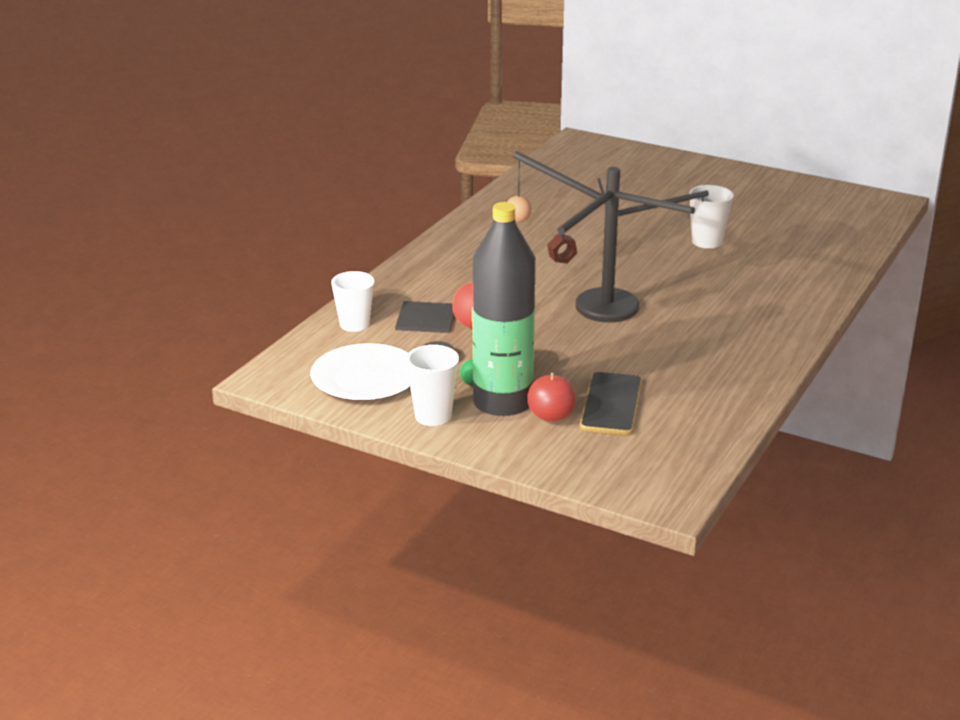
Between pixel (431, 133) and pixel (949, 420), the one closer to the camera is pixel (949, 420).
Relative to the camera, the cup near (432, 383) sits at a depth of 2.05 m.
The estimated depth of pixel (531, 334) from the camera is 2.08 m.
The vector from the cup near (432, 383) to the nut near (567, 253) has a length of 0.32 m.
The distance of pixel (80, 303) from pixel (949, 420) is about 2.11 m.
